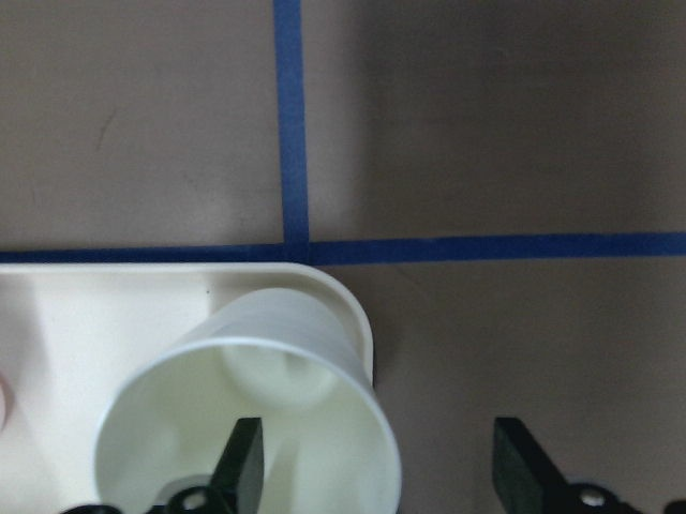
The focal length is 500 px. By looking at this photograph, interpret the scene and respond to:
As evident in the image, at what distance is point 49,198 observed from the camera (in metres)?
0.190

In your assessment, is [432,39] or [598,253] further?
[598,253]

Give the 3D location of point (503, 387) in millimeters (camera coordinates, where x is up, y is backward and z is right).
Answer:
(-56, -219, 69)

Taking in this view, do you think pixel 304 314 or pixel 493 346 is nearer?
pixel 304 314

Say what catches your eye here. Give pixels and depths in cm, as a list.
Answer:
- tray [64, 311]: 20.0 cm
- cup [268, 359]: 20.7 cm

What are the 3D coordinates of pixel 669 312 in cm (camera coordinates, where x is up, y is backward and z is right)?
(-2.3, -21.3, 13.9)

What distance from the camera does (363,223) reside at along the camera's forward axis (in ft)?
0.649

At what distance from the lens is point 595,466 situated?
9.13 inches

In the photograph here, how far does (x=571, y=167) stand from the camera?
7.69 inches

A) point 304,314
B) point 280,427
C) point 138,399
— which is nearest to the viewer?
point 138,399

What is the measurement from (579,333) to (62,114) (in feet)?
0.736

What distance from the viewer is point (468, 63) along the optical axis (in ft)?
0.604

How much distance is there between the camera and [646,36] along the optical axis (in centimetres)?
18.4

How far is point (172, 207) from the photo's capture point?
0.192 meters

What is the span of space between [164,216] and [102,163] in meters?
0.030

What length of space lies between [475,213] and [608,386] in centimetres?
10.2

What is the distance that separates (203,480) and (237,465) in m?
0.044

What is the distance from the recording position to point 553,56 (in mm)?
185
